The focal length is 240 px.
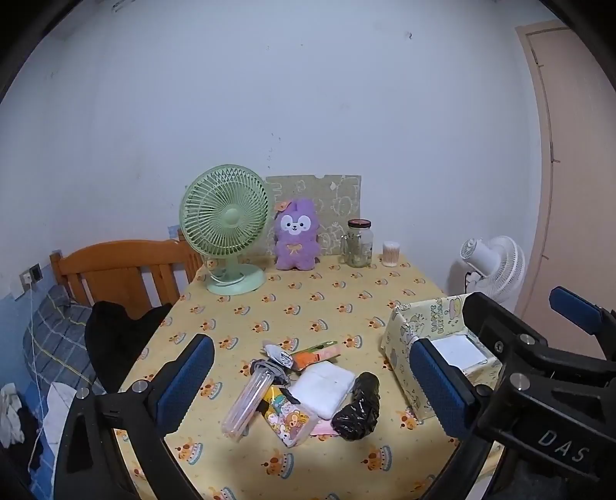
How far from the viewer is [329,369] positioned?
0.318 meters

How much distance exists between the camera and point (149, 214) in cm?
69.6

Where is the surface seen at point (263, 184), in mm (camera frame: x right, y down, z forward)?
(-108, -195, 516)

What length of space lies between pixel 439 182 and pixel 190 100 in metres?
0.931

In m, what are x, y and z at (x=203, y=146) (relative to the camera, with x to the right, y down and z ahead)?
(-0.349, -0.398, 0.638)

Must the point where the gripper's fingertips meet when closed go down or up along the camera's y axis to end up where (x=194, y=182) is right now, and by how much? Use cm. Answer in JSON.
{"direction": "up", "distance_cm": 21.2}

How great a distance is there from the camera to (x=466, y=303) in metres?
0.100

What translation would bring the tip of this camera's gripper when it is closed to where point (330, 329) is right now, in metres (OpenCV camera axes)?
(0.039, 0.083, 0.325)

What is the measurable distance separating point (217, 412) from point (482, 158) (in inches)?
45.92

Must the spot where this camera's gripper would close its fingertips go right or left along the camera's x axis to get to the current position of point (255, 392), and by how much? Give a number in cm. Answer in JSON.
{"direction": "left", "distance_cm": 7.0}

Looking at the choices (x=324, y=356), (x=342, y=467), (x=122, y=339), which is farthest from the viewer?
(x=122, y=339)

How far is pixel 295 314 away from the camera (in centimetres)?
50.8

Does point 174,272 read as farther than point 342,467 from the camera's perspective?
Yes

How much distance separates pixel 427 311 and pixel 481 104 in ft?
3.181

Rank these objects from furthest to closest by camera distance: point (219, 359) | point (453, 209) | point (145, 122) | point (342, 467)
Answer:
point (453, 209), point (145, 122), point (219, 359), point (342, 467)

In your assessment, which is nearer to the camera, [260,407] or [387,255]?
[260,407]

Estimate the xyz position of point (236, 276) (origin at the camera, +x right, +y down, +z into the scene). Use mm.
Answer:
(-202, 19, 626)

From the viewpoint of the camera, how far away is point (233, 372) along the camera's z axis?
348 mm

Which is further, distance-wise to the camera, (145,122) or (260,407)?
(145,122)

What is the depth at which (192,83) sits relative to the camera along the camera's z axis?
536mm

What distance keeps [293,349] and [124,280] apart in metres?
0.818

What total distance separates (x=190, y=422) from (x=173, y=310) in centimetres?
33.2

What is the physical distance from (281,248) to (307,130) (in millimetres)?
385

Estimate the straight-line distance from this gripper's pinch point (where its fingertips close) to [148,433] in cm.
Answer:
9.9

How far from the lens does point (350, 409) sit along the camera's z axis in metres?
0.251

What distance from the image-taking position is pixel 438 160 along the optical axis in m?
0.723

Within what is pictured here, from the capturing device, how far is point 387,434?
0.784 feet
